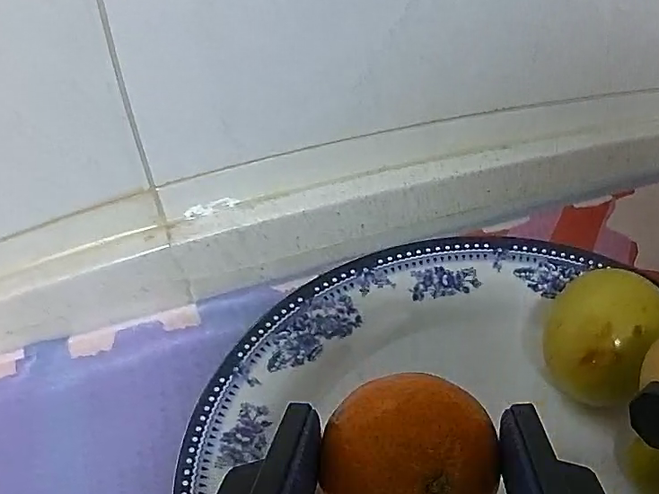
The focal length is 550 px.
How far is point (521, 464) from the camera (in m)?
0.095
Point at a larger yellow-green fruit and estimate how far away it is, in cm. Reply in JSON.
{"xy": [607, 318], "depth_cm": 17.0}
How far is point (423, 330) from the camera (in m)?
0.220
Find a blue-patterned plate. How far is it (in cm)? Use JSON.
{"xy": [458, 310], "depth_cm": 22.7}
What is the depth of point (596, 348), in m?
0.170
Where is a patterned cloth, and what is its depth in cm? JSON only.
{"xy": [58, 439], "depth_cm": 18.2}
